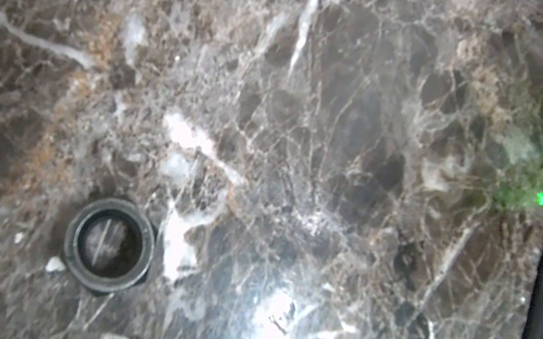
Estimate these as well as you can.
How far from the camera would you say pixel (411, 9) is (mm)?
149mm
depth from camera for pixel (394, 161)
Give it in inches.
5.3in
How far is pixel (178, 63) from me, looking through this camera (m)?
0.116m
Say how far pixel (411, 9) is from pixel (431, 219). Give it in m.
0.068m
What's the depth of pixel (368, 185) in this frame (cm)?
13.0cm
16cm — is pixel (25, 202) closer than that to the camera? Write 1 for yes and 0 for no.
1
